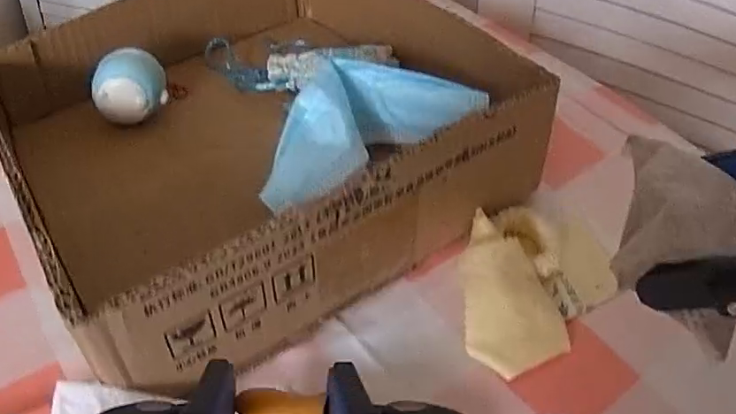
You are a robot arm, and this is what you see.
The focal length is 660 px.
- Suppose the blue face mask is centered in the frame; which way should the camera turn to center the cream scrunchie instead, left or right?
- Right
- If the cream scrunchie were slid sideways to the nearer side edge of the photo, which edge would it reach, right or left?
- Right
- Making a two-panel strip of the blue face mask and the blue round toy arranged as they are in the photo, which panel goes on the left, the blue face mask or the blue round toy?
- The blue round toy
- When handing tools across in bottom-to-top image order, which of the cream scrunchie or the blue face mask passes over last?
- The blue face mask
